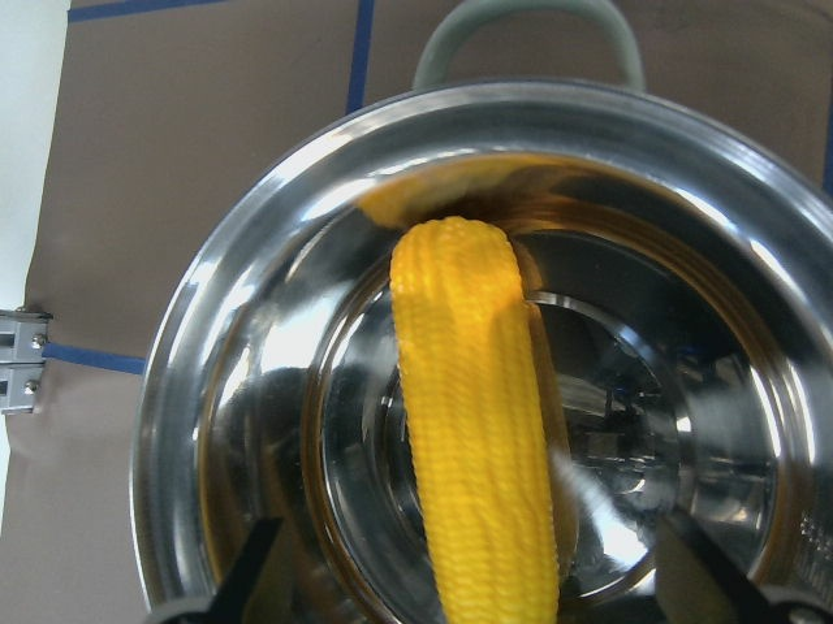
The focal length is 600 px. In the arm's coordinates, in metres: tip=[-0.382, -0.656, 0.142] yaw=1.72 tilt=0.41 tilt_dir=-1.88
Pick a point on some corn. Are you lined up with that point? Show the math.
Corn: pixel (466, 363)
Spot straight below the gripper: (508, 490)
Gap right in the image ≈ -0.013 m
Gap up in the image ≈ 0.043 m
Image right, in the arm's axes = (cos(yaw), sin(yaw)) = (cos(1.72), sin(1.72)) = (-0.149, 0.989)
Image up, in the arm's axes = (-sin(yaw), cos(yaw)) = (-0.989, -0.149)
Move = gap right × image right + gap up × image up = -0.013 × (-0.149, 0.989) + 0.043 × (-0.989, -0.149) = (-0.041, -0.019) m
Goal = tip + move = (-0.382, -0.656) + (-0.041, -0.019) = (-0.423, -0.675) m
Distance to move = √((-0.041)² + (-0.019)²) = 0.045 m
Lined up (within 0.02 m)? 0.045 ≥ 0.02, so no
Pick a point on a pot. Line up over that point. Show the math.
Pot: pixel (674, 247)
Spot straight below the gripper: (508, 490)
Gap right in the image ≈ 0.056 m
Gap up in the image ≈ 0.082 m
Image right, in the arm's axes = (cos(yaw), sin(yaw)) = (cos(1.72), sin(1.72)) = (-0.149, 0.989)
Image up, in the arm's axes = (-sin(yaw), cos(yaw)) = (-0.989, -0.149)
Move = gap right × image right + gap up × image up = 0.056 × (-0.149, 0.989) + 0.082 × (-0.989, -0.149) = (-0.089, 0.043) m
Goal = tip + move = (-0.382, -0.656) + (-0.089, 0.043) = (-0.471, -0.613) m
Distance to move = √((-0.089)² + 0.043²) = 0.099 m
Lined up to begin with (within 0.02 m)? 0.099 ≥ 0.02, so no
